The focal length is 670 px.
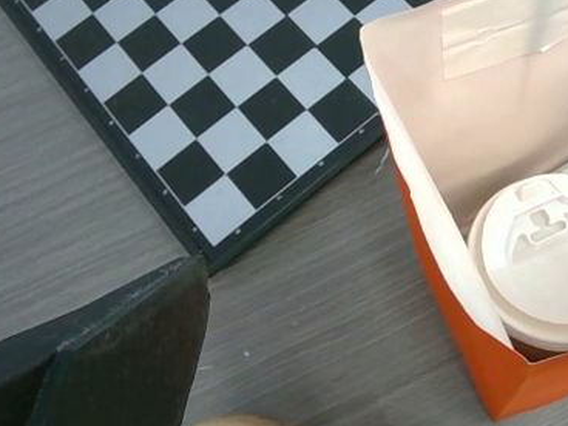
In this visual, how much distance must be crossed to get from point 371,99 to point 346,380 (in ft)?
0.62

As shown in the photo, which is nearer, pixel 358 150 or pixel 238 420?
pixel 238 420

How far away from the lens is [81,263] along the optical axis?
0.49m

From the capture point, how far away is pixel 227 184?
0.46 metres

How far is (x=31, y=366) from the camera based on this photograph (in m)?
0.09

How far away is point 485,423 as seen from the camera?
0.40 m

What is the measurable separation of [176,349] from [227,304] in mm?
323

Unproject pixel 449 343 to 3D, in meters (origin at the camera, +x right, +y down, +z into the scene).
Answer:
(0.106, 0.083, 0.415)

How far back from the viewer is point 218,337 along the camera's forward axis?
45.4 centimetres

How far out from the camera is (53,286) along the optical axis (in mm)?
494

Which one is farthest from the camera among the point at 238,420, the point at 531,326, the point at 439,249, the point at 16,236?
the point at 16,236

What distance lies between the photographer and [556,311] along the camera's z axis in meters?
0.29

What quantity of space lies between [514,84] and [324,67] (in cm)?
24.0

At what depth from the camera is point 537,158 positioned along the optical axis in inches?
13.17

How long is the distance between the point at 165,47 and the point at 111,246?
0.490 ft

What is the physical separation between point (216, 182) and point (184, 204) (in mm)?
26

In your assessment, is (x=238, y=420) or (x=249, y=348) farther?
(x=249, y=348)

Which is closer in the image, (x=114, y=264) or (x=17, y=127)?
(x=114, y=264)

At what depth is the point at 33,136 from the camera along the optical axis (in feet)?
1.76

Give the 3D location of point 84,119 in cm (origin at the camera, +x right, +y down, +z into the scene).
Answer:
(-14.5, -7.0, 53.2)

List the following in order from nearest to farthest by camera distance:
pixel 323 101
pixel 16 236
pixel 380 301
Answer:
pixel 380 301, pixel 323 101, pixel 16 236

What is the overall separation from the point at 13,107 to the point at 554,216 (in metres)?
0.42

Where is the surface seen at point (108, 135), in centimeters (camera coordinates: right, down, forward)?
(-12.0, -5.5, 49.9)
